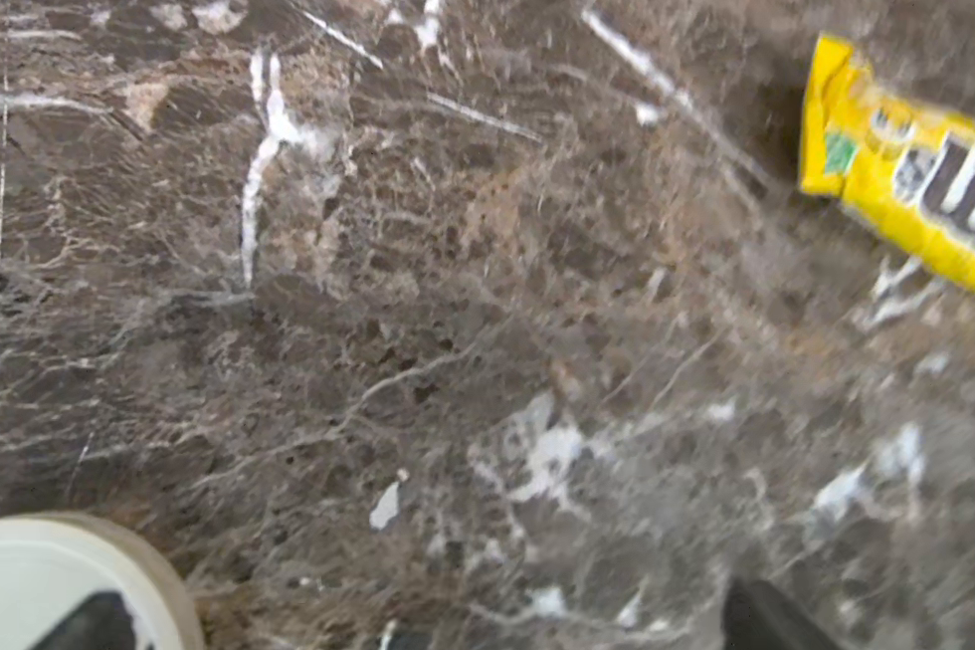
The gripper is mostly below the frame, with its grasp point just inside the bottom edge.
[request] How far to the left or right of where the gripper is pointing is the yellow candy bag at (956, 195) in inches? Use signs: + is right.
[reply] 6.5
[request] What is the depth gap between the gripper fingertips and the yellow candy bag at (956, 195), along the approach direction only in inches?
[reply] 5.3
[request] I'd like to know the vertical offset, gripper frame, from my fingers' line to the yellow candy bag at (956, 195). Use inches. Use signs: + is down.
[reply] -0.2
